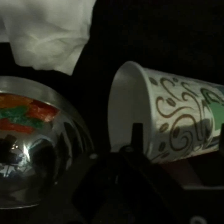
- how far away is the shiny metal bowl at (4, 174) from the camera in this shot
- That's 0.197 m.
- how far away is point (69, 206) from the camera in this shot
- That's 0.085 m.
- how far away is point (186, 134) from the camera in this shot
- That's 0.155 m.
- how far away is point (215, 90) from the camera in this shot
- That's 0.178 m.
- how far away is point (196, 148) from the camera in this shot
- That's 0.168 m.
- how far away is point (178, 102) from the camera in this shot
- That's 0.151 m.
